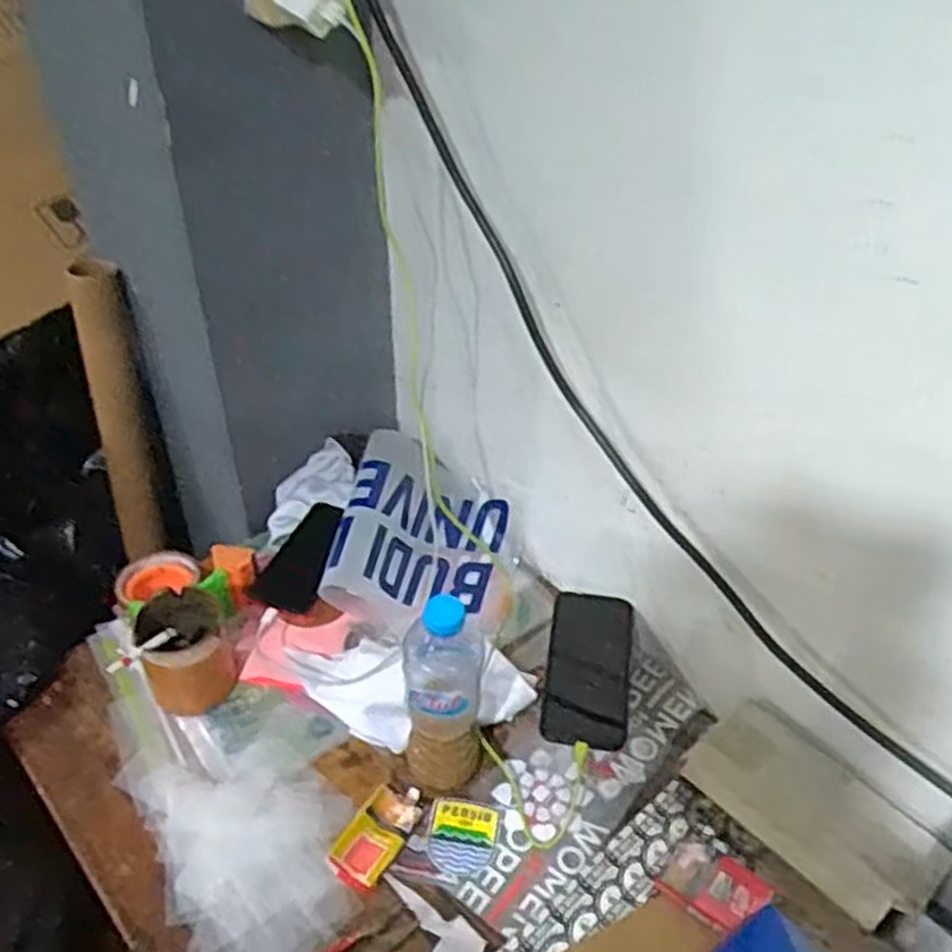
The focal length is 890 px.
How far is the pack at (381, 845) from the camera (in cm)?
75.2
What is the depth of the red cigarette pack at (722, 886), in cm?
68.6
